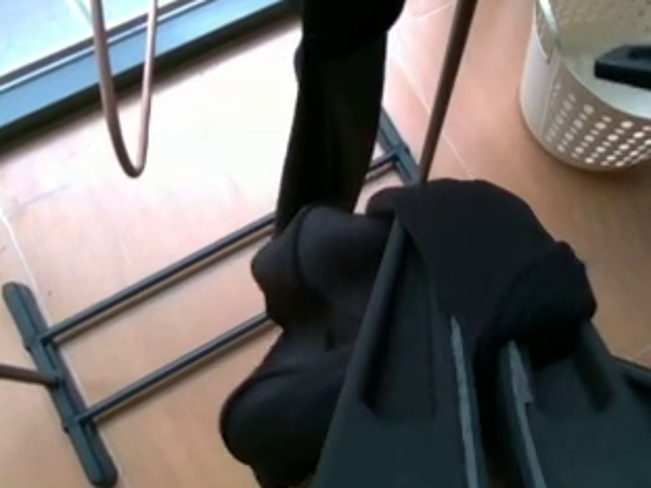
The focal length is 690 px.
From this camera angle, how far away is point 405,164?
4.265 ft

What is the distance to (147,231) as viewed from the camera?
1305 mm

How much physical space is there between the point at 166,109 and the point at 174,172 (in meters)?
0.132

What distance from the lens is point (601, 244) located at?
1.289 metres

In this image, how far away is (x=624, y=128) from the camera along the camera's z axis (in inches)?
43.47

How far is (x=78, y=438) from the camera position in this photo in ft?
3.965

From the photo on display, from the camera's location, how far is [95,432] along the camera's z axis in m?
1.218

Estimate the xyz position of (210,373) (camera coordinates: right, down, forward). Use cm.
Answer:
(-19.8, 22.7, 123.6)

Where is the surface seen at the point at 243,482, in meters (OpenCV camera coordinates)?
(-0.135, 0.405, 1.186)

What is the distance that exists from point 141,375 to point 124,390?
0.036 meters

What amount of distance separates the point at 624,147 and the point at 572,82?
165 mm

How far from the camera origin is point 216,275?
1.277 meters

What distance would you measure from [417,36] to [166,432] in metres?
0.898

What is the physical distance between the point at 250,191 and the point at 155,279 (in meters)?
0.234

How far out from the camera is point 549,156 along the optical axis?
1.337 meters

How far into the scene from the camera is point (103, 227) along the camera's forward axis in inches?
51.52

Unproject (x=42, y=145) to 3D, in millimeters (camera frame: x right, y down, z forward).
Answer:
(-522, -185, 1349)

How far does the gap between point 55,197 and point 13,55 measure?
26.7cm
